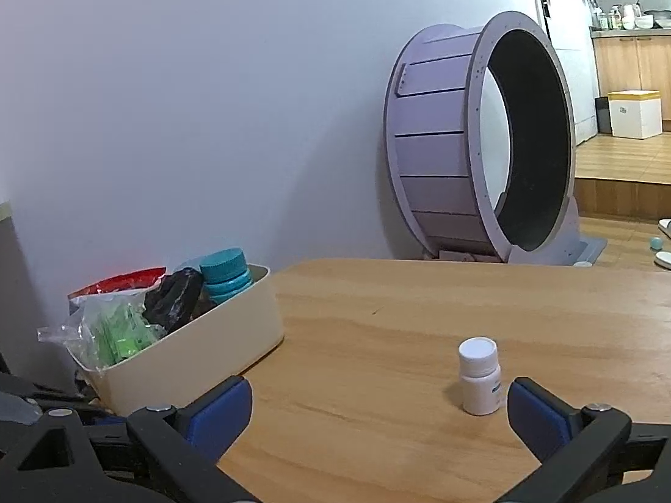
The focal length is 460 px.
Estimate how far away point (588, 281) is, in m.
0.421
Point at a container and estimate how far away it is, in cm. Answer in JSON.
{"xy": [635, 112], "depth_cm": 260.3}
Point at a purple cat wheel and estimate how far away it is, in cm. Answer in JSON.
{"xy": [432, 120], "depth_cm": 114.5}
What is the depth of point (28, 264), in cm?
71.7
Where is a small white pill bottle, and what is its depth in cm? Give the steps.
Pixel: (483, 395)
Opposite edges: (459, 378), (501, 374)
Apparent span = √((501 - 459)² + (378 - 374)²) = 42 px
True span ≈ 2.7 cm
Depth = focal length × true span / apparent span = 460 × 2.7 / 42 = 29.6 cm
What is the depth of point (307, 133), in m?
1.196
